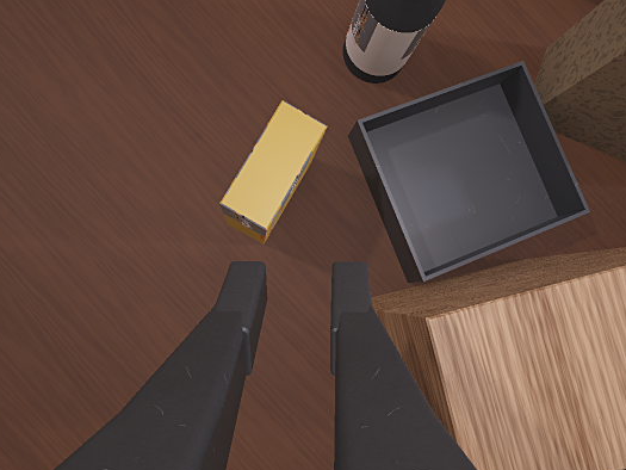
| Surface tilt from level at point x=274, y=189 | 0° |
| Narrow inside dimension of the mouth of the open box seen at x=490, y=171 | 10.5 cm |
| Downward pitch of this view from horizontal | 82° |
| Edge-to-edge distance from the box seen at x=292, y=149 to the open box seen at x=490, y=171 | 3.2 cm |
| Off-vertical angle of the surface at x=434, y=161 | 90° |
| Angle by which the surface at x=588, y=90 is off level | 90° |
